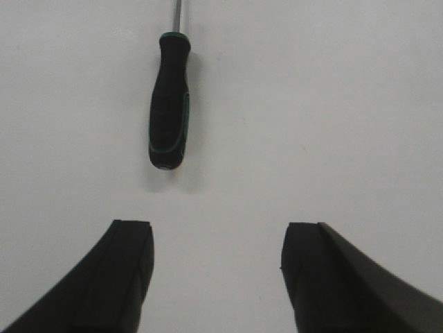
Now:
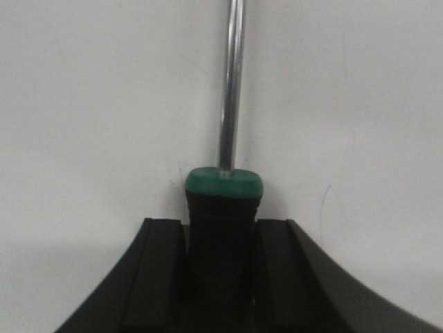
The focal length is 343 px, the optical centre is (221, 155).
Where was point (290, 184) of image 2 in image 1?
[201, 58]
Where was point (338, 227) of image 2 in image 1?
[224, 75]
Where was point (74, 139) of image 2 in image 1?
[107, 47]
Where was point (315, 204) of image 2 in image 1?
[213, 66]
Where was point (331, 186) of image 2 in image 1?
[219, 57]
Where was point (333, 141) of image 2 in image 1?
[218, 38]
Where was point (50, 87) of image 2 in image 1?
[99, 27]
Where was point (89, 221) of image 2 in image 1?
[110, 82]
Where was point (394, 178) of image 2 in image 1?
[245, 51]
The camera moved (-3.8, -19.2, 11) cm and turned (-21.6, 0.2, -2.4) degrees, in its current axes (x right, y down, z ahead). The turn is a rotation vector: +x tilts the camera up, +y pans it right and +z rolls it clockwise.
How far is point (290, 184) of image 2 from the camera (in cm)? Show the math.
In image 1: (201, 58)
Lens distortion: small
Without the rotation = (201, 58) rotated by (21.6, -0.2, 2.4) degrees = (203, -108)
Parallax in y = -108 − 184 = -292 px
Pixels from centre = -108 − 155 = -263 px
Depth = (focal length × move down − pixels from centre × move ahead) ÷ parallax = (343 × (-19.2) − (-263) × 11) ÷ (-292) = (-6585.6 − (-2893)) ÷ (-292) = -3692.6 ÷ (-292) = 12.6 cm
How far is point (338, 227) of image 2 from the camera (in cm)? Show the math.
In image 1: (224, 75)
Lens distortion: small
Without the rotation = (224, 75) rotated by (21.6, -0.2, 2.4) degrees = (230, -82)
Parallax in y = -82 − 227 = -309 px
Pixels from centre = -82 − 155 = -237 px
Depth = (focal length × move down − pixels from centre × move ahead) ÷ parallax = (343 × (-19.2) − (-237) × 11) ÷ (-309) = (-6585.6 − (-2607)) ÷ (-309) = -3978.6 ÷ (-309) = 12.9 cm
